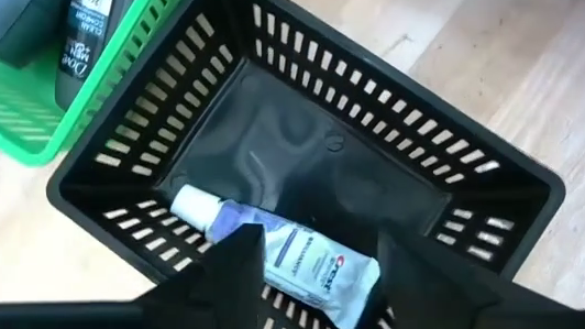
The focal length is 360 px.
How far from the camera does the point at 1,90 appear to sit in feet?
0.55

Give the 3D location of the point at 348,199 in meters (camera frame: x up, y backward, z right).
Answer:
(-0.018, -0.180, 0.028)

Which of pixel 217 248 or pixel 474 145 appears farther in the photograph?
pixel 474 145

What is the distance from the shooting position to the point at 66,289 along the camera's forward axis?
18.2cm

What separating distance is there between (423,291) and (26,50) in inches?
7.58

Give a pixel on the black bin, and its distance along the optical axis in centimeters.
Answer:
[504, 175], 13.6 centimeters

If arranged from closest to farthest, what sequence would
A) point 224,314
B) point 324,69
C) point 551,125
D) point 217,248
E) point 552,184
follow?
point 224,314, point 217,248, point 552,184, point 324,69, point 551,125

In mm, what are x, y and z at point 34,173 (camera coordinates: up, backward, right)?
(-5, -188, -139)

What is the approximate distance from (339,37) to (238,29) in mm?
55

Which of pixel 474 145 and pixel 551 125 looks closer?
pixel 474 145

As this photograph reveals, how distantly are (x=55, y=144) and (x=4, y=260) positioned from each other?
104 millimetres

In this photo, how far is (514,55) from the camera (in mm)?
186

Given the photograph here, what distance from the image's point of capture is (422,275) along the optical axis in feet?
0.25

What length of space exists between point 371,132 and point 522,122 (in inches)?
3.15

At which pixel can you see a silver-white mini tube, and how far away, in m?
[295, 258], 0.162 m

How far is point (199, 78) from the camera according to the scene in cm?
16.7

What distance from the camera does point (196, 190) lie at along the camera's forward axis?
16.2 cm

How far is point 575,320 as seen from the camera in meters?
0.04

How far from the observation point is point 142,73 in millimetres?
136
